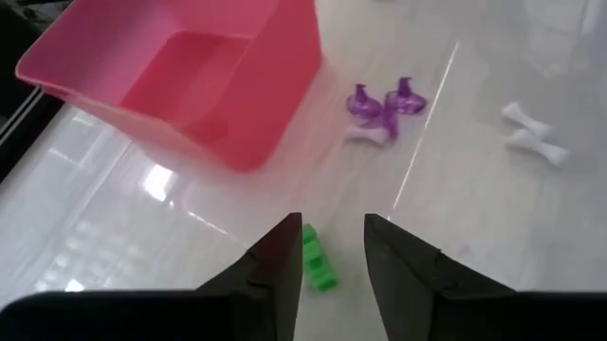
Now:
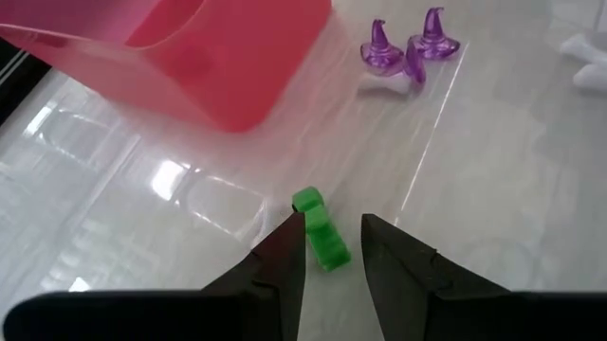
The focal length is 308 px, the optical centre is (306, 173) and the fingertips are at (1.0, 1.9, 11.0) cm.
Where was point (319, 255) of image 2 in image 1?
[314, 279]
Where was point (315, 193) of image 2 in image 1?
[310, 230]
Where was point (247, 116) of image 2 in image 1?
[251, 158]
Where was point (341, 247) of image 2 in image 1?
[332, 273]
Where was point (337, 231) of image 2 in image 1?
[328, 260]
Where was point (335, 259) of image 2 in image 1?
[326, 283]
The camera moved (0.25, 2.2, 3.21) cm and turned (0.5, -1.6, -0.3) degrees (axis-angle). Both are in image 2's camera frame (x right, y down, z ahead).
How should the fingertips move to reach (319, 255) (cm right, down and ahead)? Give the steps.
Match in image 1: (314, 279)
Lens distortion: small
Without the rotation = (314, 279) rotated by (-0.5, 1.6, 0.3) degrees = (322, 282)
Shift in y = 282 − 255 = 27 px
Pixels from centre = 282 − 173 = 109 px
Depth = (focal length × move down − pixels from centre × move ahead) / shift = (308 × 2.2 − 109 × 3.21) / 27 = (677.6 − 349.89) / 27 = 327.71 / 27 = 12.1 cm
Right of the camera = (x − centre x) × depth / focal length = (319 − 306) × 12.1 / 308 = 0.5 cm
Down from the camera = (y − centre y) × depth / focal length = (255 − 173) × 12.1 / 308 = 3.2 cm
From the fingertips = (right, down, depth) − fingertips = (0.5, 3.2, 12.1) − (1.0, 1.9, 11.0) = (-0.5, 1.3, 1.1) cm
Is that point where the fingertips would close? maybe
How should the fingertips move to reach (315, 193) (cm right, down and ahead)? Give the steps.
Match in image 1: (310, 230)
Lens distortion: small
Without the rotation = (310, 230) rotated by (-0.5, 1.6, 0.3) degrees = (318, 233)
Shift in y = 233 − 193 = 40 px
Pixels from centre = 233 − 173 = 60 px
Depth = (focal length × move down − pixels from centre × move ahead) / shift = (308 × 2.2 − 60 × 3.21) / 40 = (677.6 − 192.6) / 40 = 485 / 40 = 12.1 cm
Right of the camera = (x − centre x) × depth / focal length = (315 − 306) × 12.1 / 308 = 0.4 cm
Down from the camera = (y − centre y) × depth / focal length = (193 − 173) × 12.1 / 308 = 0.8 cm
From the fingertips = (right, down, depth) − fingertips = (0.4, 0.8, 12.1) − (1.0, 1.9, 11.0) = (-0.6, -1.1, 1.1) cm
Is that point where the fingertips would close? maybe
